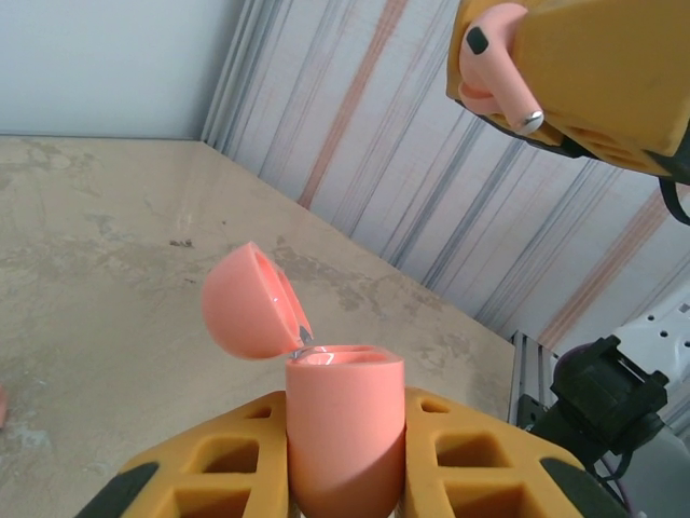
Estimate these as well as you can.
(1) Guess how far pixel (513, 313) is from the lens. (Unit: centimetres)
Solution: 74.6cm.
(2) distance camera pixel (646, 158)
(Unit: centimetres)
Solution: 9.4cm.
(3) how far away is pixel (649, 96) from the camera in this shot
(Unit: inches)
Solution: 3.2in.
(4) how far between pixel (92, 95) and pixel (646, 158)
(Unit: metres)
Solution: 0.811m.
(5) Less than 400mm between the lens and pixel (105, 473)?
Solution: Yes.
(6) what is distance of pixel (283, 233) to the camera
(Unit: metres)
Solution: 0.656m.
